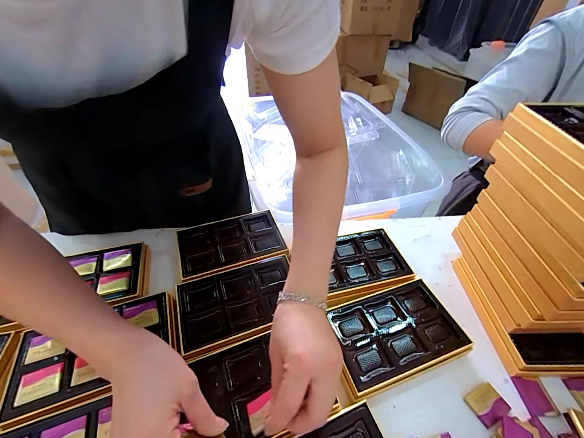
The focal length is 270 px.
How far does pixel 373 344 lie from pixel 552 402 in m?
0.206

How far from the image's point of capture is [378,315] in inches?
14.40

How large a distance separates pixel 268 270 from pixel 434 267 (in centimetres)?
27.7

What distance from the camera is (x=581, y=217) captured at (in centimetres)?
24.4

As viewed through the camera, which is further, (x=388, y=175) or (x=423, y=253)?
(x=388, y=175)

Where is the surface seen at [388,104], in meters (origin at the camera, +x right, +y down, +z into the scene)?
(0.792, -0.942, 2.252)

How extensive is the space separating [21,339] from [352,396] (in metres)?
0.389

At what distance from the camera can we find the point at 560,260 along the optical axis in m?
0.269

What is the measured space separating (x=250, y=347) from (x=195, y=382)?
3.70 inches

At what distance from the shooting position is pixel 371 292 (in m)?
0.393

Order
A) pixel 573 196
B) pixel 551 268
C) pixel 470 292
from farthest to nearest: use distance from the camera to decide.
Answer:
pixel 470 292, pixel 551 268, pixel 573 196

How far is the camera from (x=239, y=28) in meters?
0.204

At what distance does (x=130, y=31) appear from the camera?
0.609 ft

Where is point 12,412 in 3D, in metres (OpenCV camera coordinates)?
(-0.276, 0.192, 0.272)

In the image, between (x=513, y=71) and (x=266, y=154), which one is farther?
(x=266, y=154)

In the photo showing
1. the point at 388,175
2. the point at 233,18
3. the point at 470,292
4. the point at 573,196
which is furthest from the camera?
the point at 388,175

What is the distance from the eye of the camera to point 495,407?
313mm

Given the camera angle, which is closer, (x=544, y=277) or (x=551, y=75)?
(x=544, y=277)

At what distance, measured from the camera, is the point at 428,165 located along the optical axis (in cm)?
76.5

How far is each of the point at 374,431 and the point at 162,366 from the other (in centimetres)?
21.3

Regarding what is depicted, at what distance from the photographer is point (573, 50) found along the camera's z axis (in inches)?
22.01

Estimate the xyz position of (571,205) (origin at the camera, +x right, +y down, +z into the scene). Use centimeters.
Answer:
(25.8, -1.2, 25.4)

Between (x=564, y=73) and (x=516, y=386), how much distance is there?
636 mm
